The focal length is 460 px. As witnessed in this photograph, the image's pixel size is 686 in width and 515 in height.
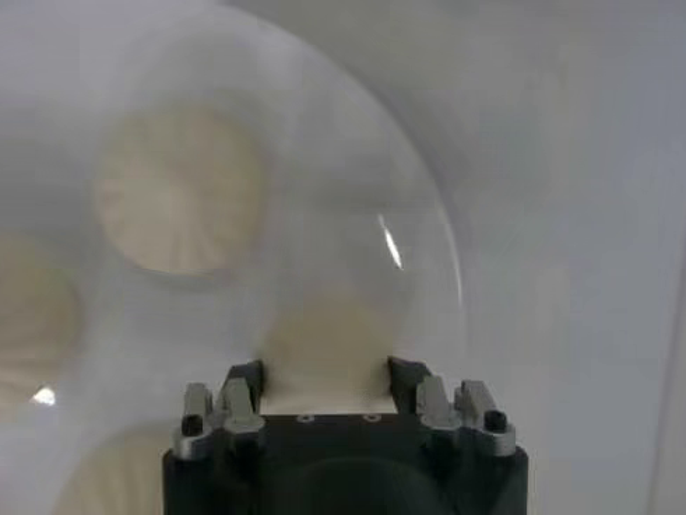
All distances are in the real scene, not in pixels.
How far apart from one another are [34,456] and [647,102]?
1.415 feet

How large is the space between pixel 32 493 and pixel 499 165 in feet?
1.017

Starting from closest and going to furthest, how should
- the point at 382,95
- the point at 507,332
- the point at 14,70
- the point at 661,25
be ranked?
the point at 14,70 < the point at 382,95 < the point at 507,332 < the point at 661,25

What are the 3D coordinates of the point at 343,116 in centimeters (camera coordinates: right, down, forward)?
(-0.1, -7.1, 23.6)

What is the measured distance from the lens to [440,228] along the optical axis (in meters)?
0.252

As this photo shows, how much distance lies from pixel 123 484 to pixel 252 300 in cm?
11.1

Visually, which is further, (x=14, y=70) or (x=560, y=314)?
(x=560, y=314)

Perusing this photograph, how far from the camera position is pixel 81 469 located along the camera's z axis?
0.210 m

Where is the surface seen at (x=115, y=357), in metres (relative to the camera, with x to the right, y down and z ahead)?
(-0.111, 0.049, 0.214)

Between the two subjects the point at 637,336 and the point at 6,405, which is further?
the point at 637,336

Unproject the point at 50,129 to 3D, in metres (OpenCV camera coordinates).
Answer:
(-0.131, -0.058, 0.197)

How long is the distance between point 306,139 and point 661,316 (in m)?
0.293

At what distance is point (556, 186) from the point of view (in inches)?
12.30

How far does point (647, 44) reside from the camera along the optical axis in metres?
0.336

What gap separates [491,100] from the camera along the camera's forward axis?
11.52 inches

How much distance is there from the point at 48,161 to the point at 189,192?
0.209 feet

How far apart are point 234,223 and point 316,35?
113mm

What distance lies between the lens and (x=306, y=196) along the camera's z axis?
0.796 feet

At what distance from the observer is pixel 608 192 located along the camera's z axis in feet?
1.076

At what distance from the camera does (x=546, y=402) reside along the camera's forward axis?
12.43 inches

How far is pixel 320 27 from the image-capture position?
252 millimetres

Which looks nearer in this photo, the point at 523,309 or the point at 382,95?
the point at 382,95

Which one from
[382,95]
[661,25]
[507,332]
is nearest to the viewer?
[382,95]
